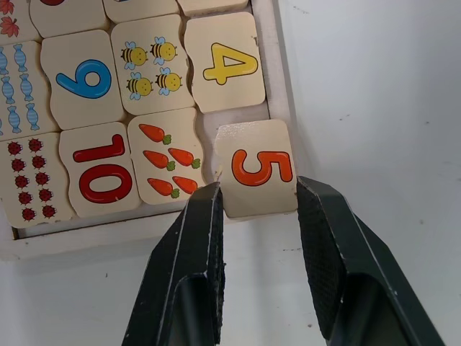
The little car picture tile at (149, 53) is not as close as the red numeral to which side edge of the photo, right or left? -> Right
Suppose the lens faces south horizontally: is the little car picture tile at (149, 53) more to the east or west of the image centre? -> East
